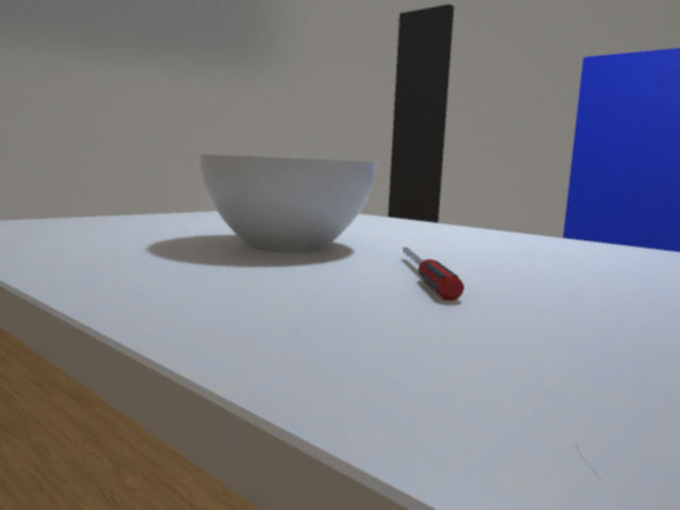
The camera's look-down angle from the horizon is 10°.
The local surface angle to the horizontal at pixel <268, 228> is 51°.
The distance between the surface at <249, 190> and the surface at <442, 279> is 17.7 cm.
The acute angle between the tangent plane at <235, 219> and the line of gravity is 36°.
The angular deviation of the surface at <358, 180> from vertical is 11°.
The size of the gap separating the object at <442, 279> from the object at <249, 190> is 5.0 cm.
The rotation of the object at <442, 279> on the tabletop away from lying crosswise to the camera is 86°.
